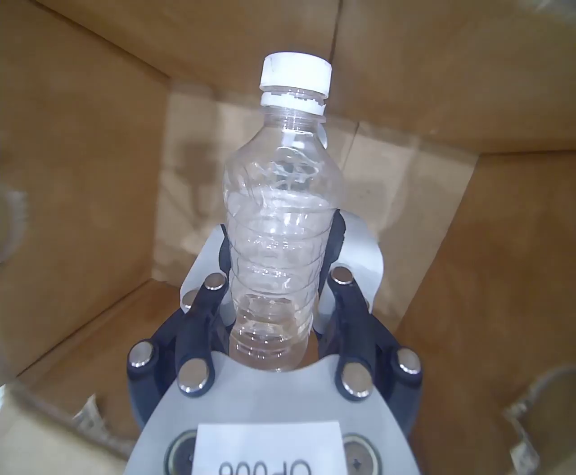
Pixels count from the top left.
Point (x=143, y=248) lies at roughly 23.2 centimetres from the camera.
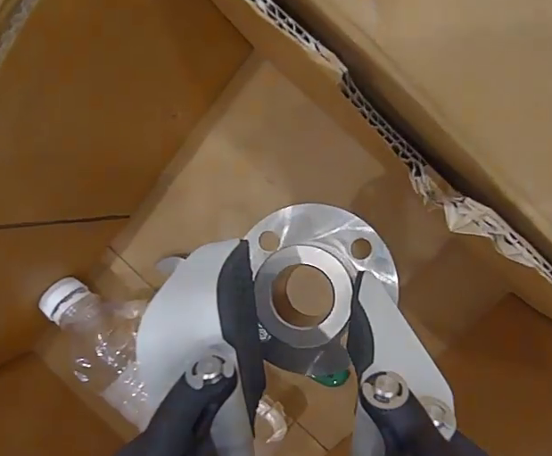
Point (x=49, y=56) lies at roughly 17.1 centimetres from the camera.
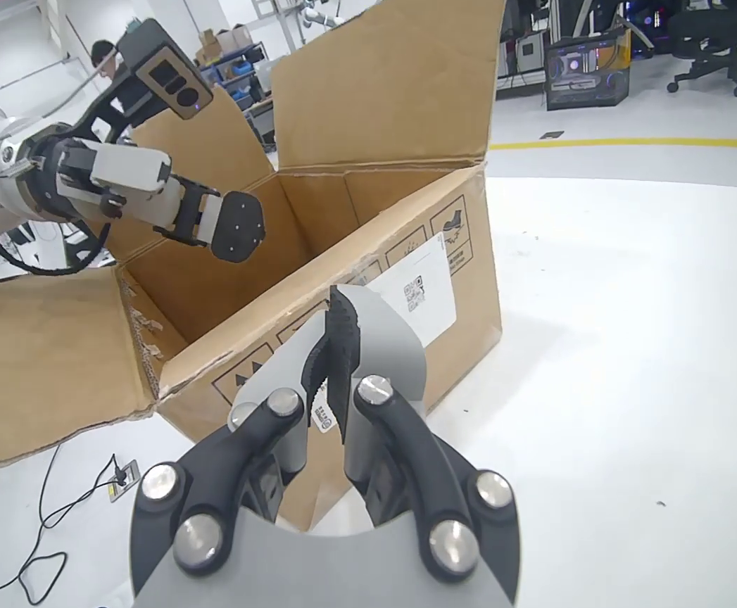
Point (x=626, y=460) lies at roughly 21.5 centimetres from the camera.
